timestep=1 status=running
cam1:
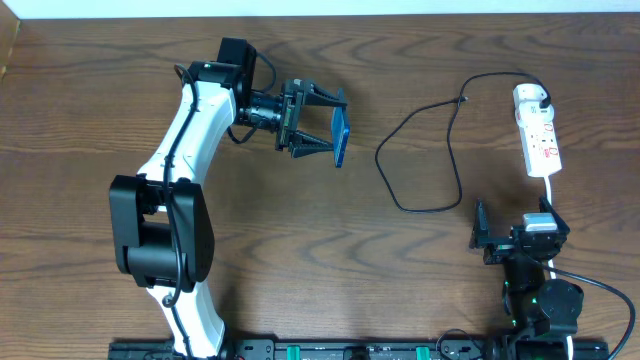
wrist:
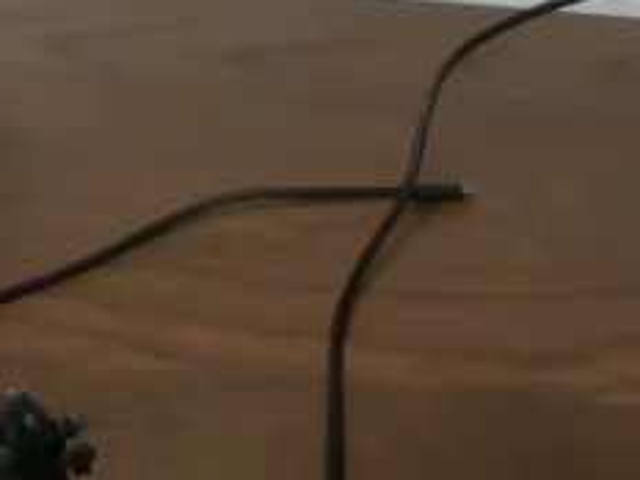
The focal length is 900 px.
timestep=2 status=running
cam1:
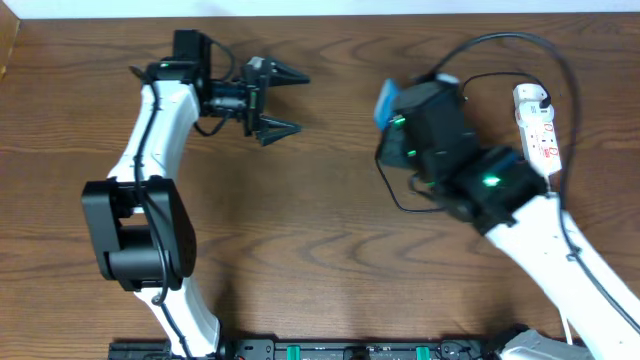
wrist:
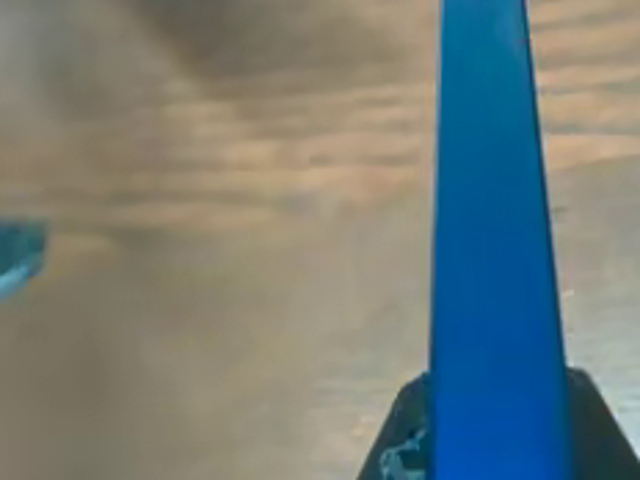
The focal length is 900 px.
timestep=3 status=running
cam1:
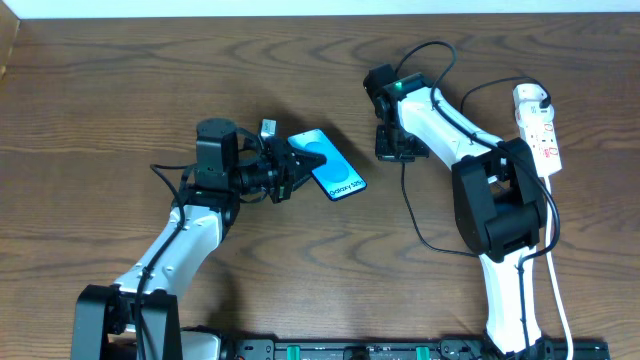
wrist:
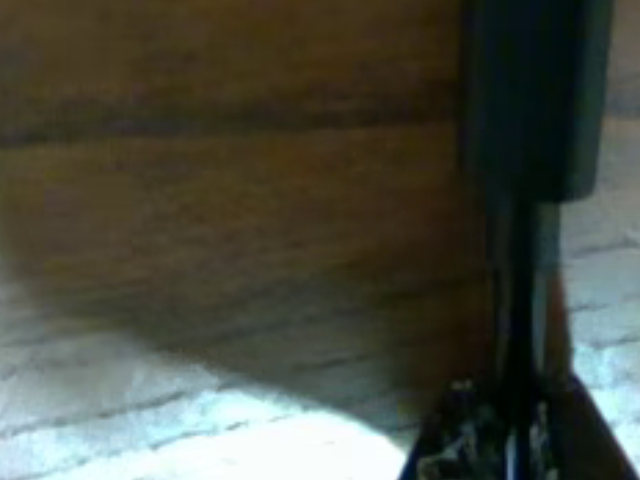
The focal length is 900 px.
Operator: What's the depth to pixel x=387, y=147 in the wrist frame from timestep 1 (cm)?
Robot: Approximately 44.8 centimetres
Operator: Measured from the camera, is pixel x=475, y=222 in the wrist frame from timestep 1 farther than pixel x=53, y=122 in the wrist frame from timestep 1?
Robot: No
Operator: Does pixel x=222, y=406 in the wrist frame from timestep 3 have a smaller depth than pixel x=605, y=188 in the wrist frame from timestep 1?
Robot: Yes
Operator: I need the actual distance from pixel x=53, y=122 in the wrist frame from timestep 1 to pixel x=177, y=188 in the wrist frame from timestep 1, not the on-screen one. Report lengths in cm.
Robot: Approximately 9.1 centimetres
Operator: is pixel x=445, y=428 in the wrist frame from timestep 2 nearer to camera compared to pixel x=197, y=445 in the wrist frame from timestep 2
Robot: Yes
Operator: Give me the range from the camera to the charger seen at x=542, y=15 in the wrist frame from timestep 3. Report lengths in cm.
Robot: Approximately 7.1 centimetres
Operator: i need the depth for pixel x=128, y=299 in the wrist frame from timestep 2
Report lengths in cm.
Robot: Approximately 47.1 centimetres
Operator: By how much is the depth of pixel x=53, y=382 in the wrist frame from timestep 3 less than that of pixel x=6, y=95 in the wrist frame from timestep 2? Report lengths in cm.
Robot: 43.3 centimetres
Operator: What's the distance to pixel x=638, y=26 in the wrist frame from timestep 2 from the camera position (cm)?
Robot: Approximately 34.9 centimetres
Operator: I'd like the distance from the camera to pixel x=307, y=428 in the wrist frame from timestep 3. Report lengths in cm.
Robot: Approximately 10.0 centimetres
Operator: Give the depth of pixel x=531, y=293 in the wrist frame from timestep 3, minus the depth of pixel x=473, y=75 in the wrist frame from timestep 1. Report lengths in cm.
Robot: -41.6 centimetres
